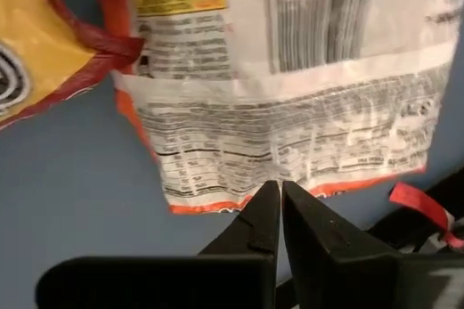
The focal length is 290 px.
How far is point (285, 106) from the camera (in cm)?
9.9
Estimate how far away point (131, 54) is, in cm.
9.2
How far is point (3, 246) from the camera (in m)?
0.170
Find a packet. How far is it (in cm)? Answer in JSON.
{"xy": [280, 87], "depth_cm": 9.4}
